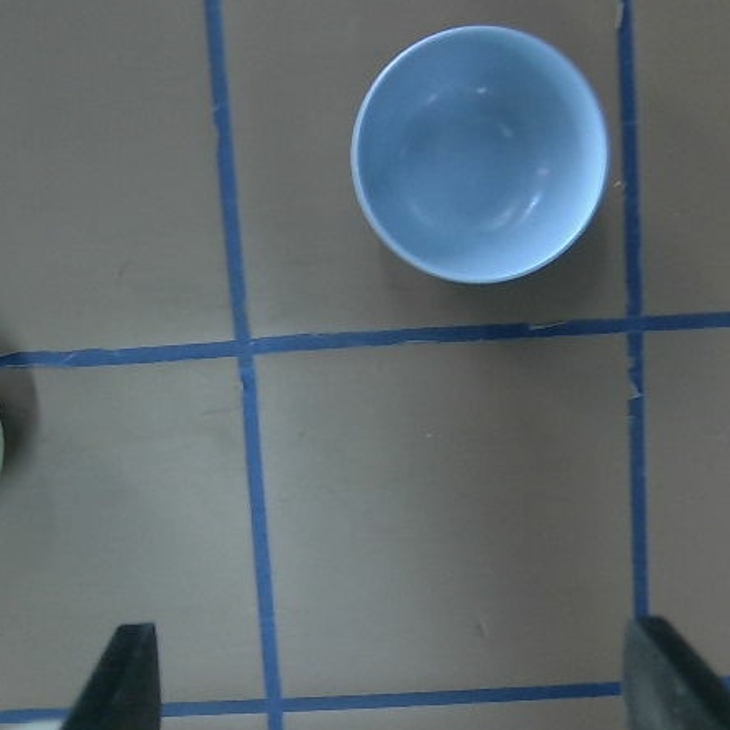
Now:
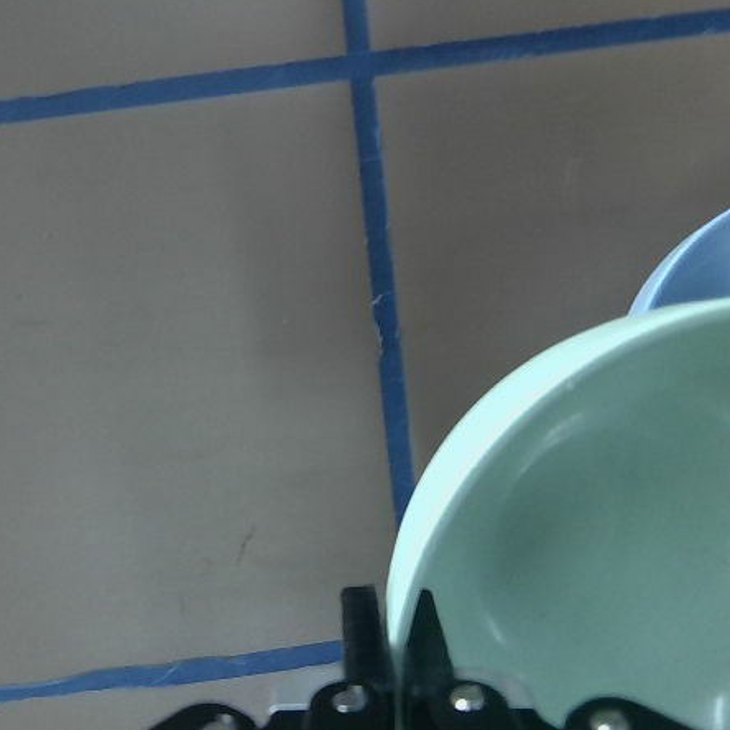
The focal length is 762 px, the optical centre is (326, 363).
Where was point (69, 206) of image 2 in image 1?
[12, 24]
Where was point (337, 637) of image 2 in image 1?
[188, 341]
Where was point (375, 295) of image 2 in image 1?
[219, 99]
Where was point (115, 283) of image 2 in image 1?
[41, 80]
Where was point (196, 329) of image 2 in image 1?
[94, 116]
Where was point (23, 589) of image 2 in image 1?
out of view
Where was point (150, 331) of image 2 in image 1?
[63, 116]
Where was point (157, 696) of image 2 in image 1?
[59, 373]
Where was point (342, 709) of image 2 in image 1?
on the gripper
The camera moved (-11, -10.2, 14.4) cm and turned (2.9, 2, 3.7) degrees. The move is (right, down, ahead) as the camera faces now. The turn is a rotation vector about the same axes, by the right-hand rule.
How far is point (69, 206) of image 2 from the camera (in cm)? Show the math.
Same point in image 1: (12, 24)
Lens distortion: small
With the camera's turn undone = (12, 24) rotated by (-2.9, -2, -3.7) degrees = (-33, 86)
Parallax in y = 86 − 206 = -120 px
Pixels from centre = 86 − 363 = -277 px
Depth = (focal length × move down − pixels from centre × move ahead) ÷ parallax = (762 × (-10.2) − (-277) × 14.4) ÷ (-120) = (-7772.4 − (-3988.8)) ÷ (-120) = -3783.6 ÷ (-120) = 31.5 cm
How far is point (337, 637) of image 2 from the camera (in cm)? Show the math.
Same point in image 1: (188, 341)
Lens distortion: small
With the camera's turn undone = (188, 341) rotated by (-2.9, -2, -3.7) degrees = (160, 389)
Parallax in y = 389 − 637 = -248 px
Pixels from centre = 389 − 363 = 26 px
Depth = (focal length × move down − pixels from centre × move ahead) ÷ parallax = (762 × (-10.2) − 26 × 14.4) ÷ (-248) = (-7772.4 − 374.4) ÷ (-248) = -8146.8 ÷ (-248) = 32.9 cm
